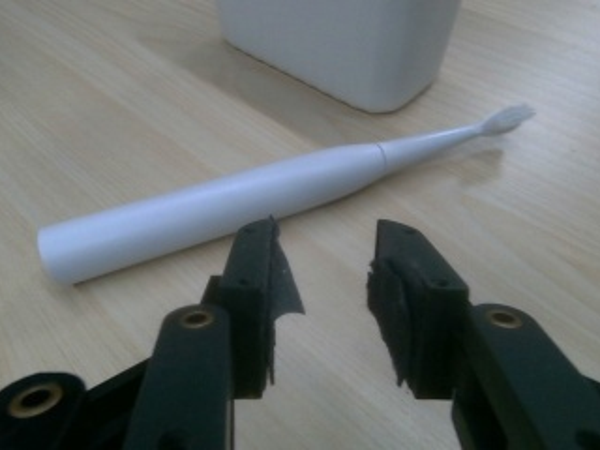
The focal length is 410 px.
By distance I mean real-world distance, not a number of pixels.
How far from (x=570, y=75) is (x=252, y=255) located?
256 millimetres

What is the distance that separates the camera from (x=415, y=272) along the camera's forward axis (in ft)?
0.259

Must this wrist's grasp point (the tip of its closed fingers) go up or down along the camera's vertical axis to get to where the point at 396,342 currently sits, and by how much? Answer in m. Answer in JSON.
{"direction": "down", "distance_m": 0.017}

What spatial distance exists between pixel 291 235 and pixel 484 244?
85 mm

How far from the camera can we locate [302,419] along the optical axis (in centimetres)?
14.1

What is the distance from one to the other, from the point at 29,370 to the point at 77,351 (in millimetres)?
19

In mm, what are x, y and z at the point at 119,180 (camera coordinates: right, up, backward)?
(-93, 23, -207)

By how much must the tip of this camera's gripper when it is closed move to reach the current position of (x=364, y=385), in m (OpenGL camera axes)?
(0.018, -0.051, -0.035)

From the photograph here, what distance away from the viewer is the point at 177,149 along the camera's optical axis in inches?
8.63

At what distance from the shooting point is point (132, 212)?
6.67 inches

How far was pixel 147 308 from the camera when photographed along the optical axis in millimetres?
166

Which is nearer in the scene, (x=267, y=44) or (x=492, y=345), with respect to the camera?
(x=492, y=345)

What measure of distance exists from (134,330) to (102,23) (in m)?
0.251

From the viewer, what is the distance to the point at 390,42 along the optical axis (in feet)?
0.626

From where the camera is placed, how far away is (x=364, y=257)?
6.99 inches

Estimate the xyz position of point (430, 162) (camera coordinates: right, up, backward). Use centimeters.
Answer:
(6.6, 3.2, -20.9)

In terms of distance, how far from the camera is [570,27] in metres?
0.278

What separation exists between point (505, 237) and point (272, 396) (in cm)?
12.1

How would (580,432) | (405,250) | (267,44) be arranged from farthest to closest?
(267,44)
(405,250)
(580,432)

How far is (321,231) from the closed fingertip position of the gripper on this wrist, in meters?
0.074

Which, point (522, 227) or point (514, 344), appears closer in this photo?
point (514, 344)

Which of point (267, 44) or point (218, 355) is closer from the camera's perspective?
point (218, 355)

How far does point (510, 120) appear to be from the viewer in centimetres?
20.9

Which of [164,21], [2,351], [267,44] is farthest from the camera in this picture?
[164,21]

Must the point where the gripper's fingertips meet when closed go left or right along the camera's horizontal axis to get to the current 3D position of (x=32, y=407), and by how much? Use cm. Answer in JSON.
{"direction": "left", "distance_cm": 4.3}

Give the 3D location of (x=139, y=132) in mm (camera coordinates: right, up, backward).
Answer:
(-91, 52, -227)

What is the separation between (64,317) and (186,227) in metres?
0.062
